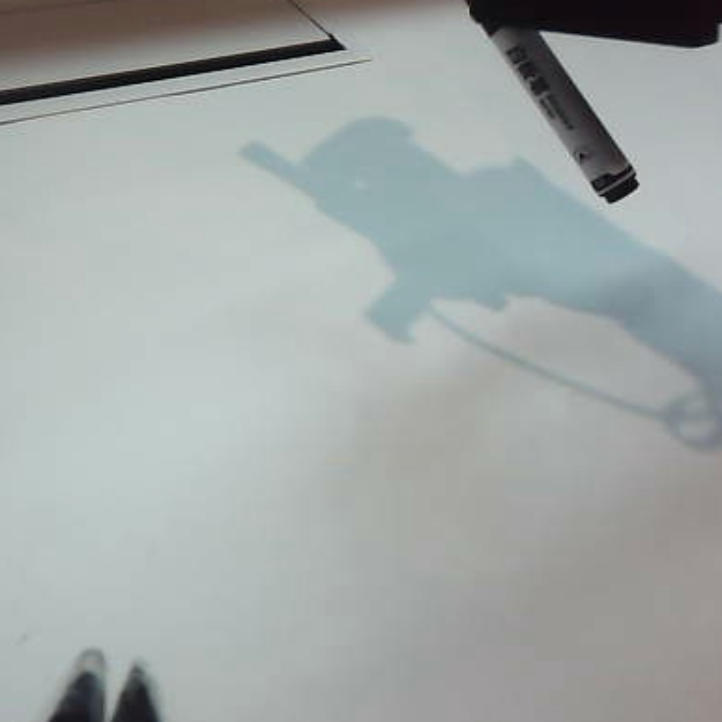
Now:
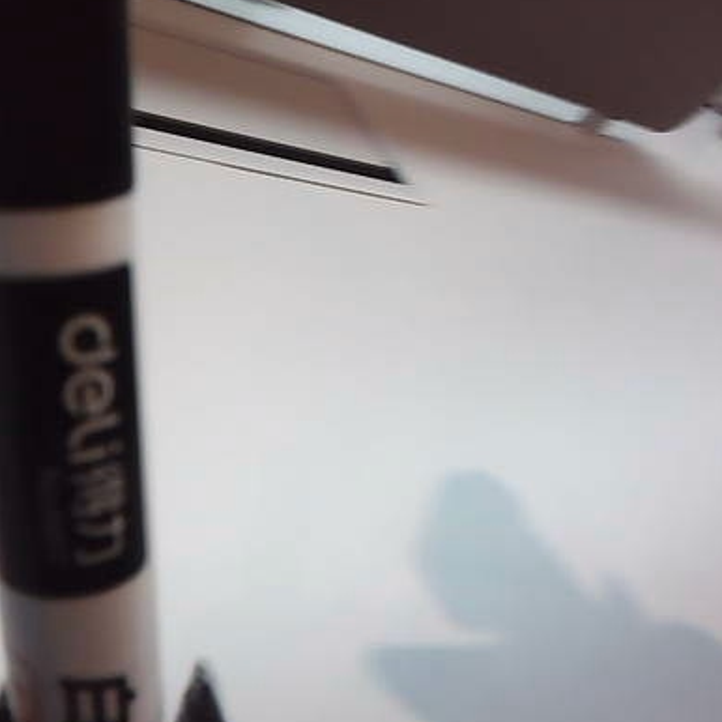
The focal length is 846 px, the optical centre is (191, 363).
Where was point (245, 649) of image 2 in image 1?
[242, 432]
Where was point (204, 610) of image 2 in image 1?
[207, 416]
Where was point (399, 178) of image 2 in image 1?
[339, 46]
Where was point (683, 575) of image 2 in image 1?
[627, 294]
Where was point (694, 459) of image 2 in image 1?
[646, 197]
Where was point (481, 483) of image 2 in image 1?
[429, 274]
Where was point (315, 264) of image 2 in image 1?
[263, 148]
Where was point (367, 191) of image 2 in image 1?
[305, 69]
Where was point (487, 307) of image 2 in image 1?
[429, 131]
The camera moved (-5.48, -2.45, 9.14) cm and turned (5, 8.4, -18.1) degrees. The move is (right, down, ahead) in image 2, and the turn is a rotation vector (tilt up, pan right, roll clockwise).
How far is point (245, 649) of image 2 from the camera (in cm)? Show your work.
Match in image 1: (242, 432)
Lens distortion: small
With the camera's turn undone = (242, 432) rotated by (-5, -8.4, 18.1) degrees = (83, 499)
Parallax in x = 83 − 245 = -162 px
Pixels from centre = 83 − 191 = -108 px
Depth = (focal length × move right − pixels from centre × move ahead) ÷ parallax = (846 × (-5.48) − (-108) × 9.14) ÷ (-162) = (-4636.08 − (-987.12)) ÷ (-162) = -3648.96 ÷ (-162) = 22.5 cm
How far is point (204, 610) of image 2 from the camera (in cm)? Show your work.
Match in image 1: (207, 416)
Lens distortion: small
With the camera's turn undone = (207, 416) rotated by (-5, -8.4, 18.1) degrees = (55, 473)
Parallax in x = 55 − 204 = -149 px
Pixels from centre = 55 − 191 = -136 px
Depth = (focal length × move right − pixels from centre × move ahead) ÷ parallax = (846 × (-5.48) − (-136) × 9.14) ÷ (-149) = (-4636.08 − (-1243.04)) ÷ (-149) = -3393.04 ÷ (-149) = 22.8 cm
